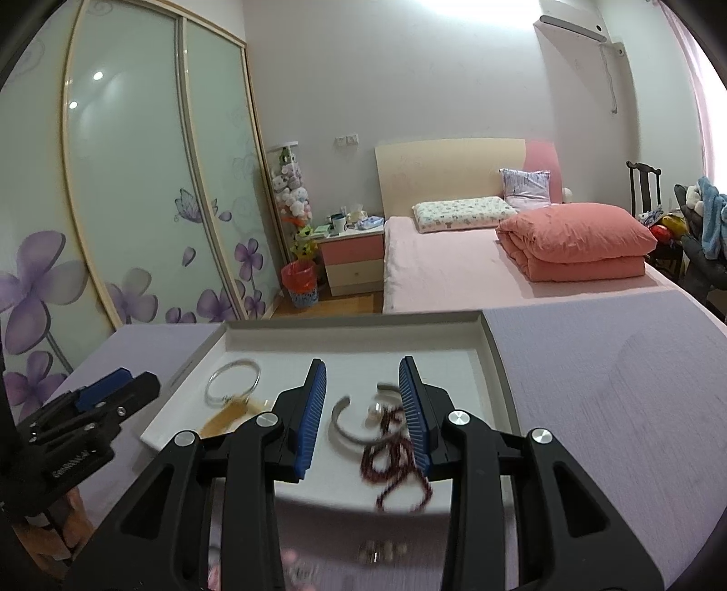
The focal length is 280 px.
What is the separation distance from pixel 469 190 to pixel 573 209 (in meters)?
1.012

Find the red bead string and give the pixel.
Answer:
(395,459)

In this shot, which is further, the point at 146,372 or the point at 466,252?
the point at 466,252

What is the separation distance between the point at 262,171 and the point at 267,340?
79.18 inches

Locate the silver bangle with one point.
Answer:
[234, 380]

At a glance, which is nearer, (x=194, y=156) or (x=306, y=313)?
(x=194, y=156)

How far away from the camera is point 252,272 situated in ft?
5.783

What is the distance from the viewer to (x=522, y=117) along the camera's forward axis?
1572 millimetres

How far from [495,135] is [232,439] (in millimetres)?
2277

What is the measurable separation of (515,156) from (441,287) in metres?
1.448

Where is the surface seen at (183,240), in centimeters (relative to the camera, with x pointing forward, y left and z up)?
(116.0, 88.3, 26.8)

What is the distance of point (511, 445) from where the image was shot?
0.065 metres

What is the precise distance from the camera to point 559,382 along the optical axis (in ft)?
0.664

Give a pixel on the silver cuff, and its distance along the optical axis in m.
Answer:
(350, 428), 0.212 m

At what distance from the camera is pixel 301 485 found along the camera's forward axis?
0.166 m

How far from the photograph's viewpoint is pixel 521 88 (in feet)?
4.777

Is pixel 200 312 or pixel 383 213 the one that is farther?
pixel 383 213

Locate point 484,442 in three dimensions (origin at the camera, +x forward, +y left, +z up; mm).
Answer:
(61, -31, -38)

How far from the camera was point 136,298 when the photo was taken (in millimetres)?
848

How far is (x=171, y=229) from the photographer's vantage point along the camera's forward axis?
42.24 inches
